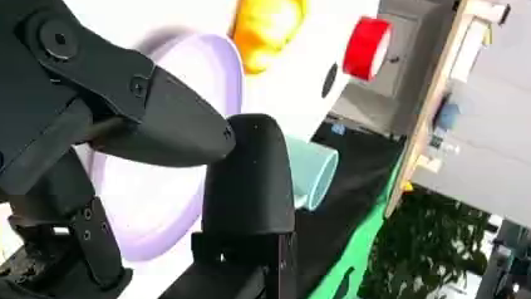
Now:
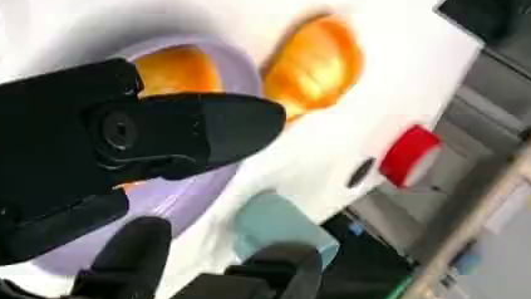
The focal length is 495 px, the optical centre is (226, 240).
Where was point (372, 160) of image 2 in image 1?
[335, 66]
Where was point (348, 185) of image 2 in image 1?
[323, 95]
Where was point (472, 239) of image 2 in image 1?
[445, 94]
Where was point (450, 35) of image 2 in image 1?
out of view
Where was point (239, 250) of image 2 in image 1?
hidden
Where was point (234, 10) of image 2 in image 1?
[196, 0]
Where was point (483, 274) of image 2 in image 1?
[466, 122]
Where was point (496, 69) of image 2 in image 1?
out of view
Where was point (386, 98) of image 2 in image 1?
[330, 8]
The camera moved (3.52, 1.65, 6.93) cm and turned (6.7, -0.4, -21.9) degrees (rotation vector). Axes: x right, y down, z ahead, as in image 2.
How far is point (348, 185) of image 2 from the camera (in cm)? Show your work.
Same point in image 1: (323, 95)
Lens distortion: small
Corrected for the turn = (323, 95) rotated by (-6.7, 0.4, 21.9) degrees = (360, 200)
Shift in y = 200 - 185 = 15 px
Pixels from centre = 200 - 240 = -40 px
Depth = (focal length * move down - pixels from centre * move ahead) / shift = (495 * 1.65 - (-40) * 6.93) / 15 = (816.75 - (-277.2)) / 15 = 1093.95 / 15 = 72.9 cm
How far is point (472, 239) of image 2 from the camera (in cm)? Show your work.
Same point in image 1: (445, 94)
Lens distortion: small
Corrected for the turn = (445, 94) rotated by (-6.7, 0.4, 21.9) degrees = (473, 244)
Shift in y = 244 - 239 = 5 px, too small to triangulate
Depth ~ 217.7 cm
